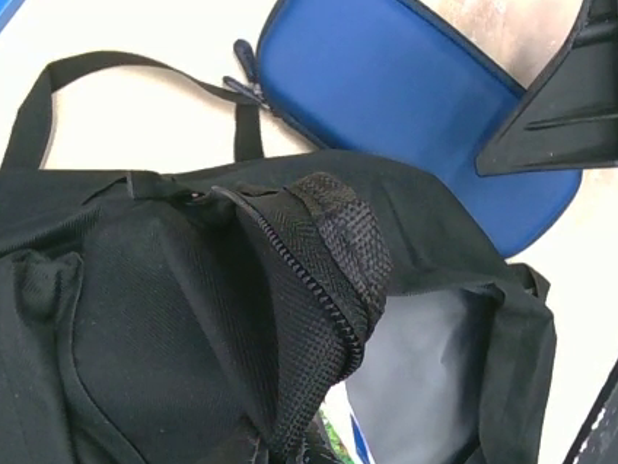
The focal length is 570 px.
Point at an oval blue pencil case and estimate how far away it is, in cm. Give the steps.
Location: (354, 62)
Opposite edges: (273, 8), (569, 203)
Span in pixels = sqrt((569 - 273)^2 + (203 - 8)^2) = 354 px
Actual span ≈ 23.2 cm
Depth = focal length * actual span / span in pixels = 570 * 23.2 / 354 = 37.4 cm
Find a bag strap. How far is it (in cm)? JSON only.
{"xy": [31, 134], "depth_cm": 35.3}
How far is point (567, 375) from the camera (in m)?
0.433
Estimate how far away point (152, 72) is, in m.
0.365
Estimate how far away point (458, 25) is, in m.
0.399
